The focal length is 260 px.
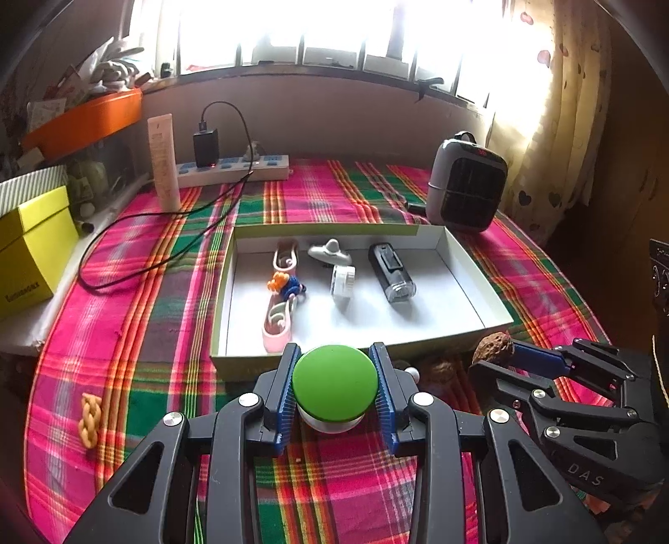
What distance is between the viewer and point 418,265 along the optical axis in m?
0.28

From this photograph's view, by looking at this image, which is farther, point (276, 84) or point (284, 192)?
point (276, 84)

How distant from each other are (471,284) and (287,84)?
52.8 cm

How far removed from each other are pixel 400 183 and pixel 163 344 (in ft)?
1.55

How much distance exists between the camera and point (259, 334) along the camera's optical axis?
0.637 feet

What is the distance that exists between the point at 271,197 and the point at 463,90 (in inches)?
25.18

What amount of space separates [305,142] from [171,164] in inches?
13.27

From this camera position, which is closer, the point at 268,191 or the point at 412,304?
the point at 412,304

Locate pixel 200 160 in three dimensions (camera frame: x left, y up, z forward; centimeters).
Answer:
(23.7, 22.0, 37.5)

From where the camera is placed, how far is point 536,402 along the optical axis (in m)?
0.08

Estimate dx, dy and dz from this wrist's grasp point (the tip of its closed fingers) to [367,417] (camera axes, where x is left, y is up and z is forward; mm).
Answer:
(-23, -56, 27)

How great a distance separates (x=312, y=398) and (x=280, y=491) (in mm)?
90

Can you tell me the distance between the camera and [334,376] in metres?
0.09

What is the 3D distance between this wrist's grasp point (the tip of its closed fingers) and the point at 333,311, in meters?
0.09

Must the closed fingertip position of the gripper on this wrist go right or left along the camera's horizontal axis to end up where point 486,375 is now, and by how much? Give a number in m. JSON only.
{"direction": "right", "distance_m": 0.088}

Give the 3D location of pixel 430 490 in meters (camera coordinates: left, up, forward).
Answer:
(-0.022, -0.048, 0.042)

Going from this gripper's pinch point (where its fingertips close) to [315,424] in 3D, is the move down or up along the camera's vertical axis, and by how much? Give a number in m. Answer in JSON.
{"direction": "down", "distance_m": 0.022}

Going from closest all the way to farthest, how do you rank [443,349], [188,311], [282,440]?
[282,440] → [443,349] → [188,311]

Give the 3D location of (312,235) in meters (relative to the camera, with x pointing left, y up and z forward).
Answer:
(0.022, 0.050, 0.260)

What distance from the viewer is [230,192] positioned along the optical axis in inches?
14.60

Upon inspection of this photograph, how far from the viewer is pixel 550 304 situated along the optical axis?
263mm

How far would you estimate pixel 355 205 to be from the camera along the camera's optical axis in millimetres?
362

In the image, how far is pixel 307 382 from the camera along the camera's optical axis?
9.2 cm

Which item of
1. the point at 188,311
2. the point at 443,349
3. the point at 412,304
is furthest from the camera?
the point at 412,304

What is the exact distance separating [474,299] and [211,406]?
0.26m

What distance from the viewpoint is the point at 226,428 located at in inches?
2.49

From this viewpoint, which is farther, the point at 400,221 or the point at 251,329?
the point at 400,221
